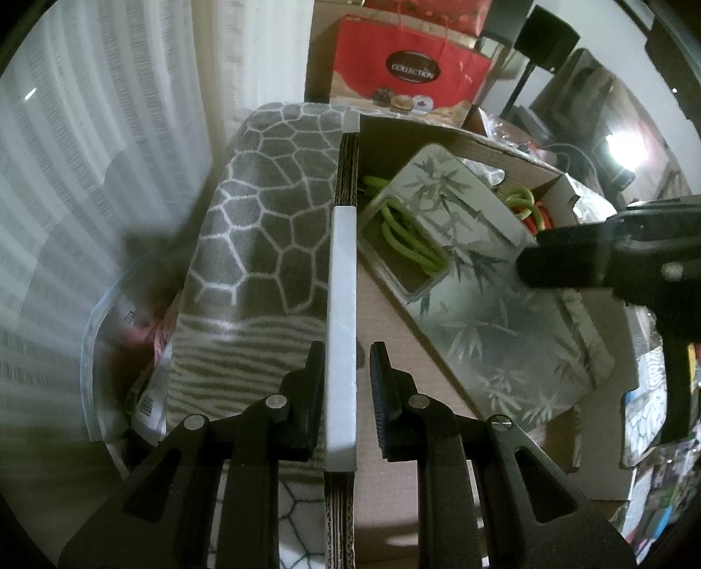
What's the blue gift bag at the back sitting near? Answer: The gift bag at the back is red, not blue, and it's just behind the cardboard box.
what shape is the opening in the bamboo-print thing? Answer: It's a rectangle with rounded corners.
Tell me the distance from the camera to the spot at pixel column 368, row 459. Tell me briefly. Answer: Estimated at 11.2 cm.
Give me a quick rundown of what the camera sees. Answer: A black two-finger gripper is positioned around a white strip on the edge of an open cardboard box. Inside the box is a grey-green item with a bamboo leaf print, plus some green cord-like loops. Around it are a grey and white patterned fabric, a pale curtain on the left, a red bag at the back and a bright light on the right.
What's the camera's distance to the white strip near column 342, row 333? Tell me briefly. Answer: About 8.2 cm from the camera.
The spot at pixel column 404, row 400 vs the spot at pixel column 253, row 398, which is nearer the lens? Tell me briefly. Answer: The spot at pixel column 404, row 400 is closer.
